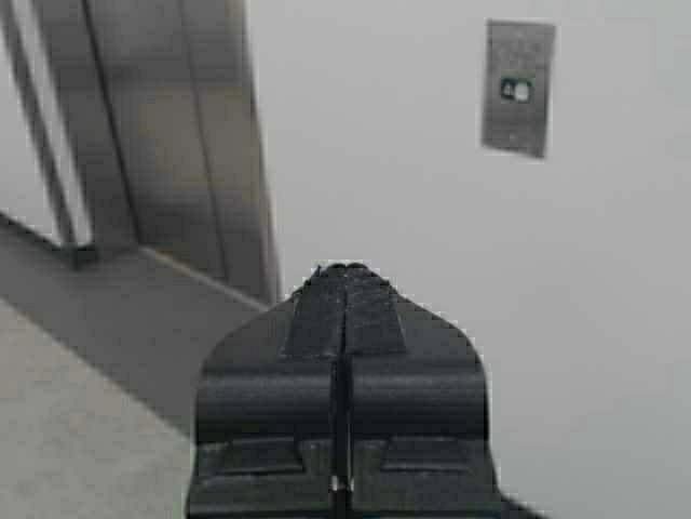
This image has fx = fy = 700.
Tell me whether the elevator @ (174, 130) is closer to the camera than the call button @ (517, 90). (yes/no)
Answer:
no
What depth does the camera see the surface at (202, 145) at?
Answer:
1.98 m
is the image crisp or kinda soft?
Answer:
It's soft and a bit blurry, with little fine detail on the wall plate or the floor.
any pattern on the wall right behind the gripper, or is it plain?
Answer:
plain, no pattern
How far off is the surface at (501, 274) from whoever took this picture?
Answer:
1.16 m
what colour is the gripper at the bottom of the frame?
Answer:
The gripper is black.
